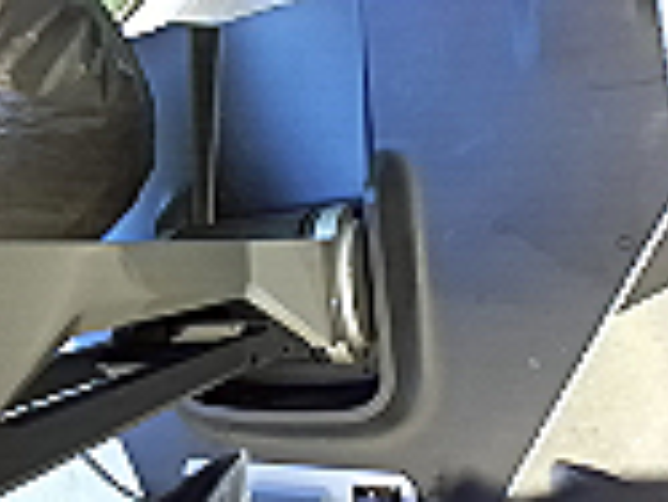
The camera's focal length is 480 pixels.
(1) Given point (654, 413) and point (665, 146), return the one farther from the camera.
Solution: Point (654, 413)
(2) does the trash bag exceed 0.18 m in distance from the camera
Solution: Yes
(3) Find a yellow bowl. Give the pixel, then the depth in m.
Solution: The camera can't see the yellow bowl from here.
